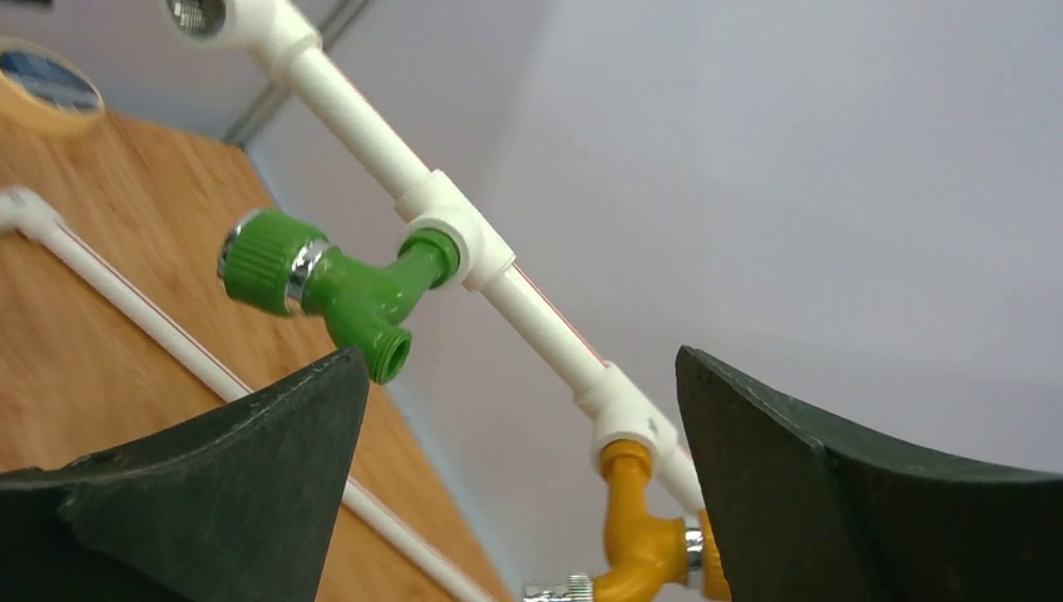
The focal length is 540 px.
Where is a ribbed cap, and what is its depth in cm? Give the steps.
Position in the image: (267, 238)
Edge pixels: (245, 303), (287, 216)
Size in pixels = sqrt((287 - 245)^2 + (303 - 216)^2) = 97 px
True size: about 3.5 cm
Distance from the camera = focal length * true size / size in pixels = 540 * 3.5 / 97 = 19.5 cm
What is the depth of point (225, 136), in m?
0.916
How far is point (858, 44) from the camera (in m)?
0.607
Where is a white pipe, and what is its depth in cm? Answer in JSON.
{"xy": [28, 212], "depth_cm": 49.4}
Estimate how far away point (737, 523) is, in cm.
11.2
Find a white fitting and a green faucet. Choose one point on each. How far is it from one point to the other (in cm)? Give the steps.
White fitting: pixel (433, 206), depth: about 27.1 cm
Green faucet: pixel (286, 272), depth: about 19.0 cm
Gap across the image: about 5.3 cm
Depth gap = 27.1 - 19.0 = 8.1 cm
Distance = sqrt(gap across the image^2 + depth gap^2) = sqrt(5.3^2 + 8.1^2) = 9.7 cm
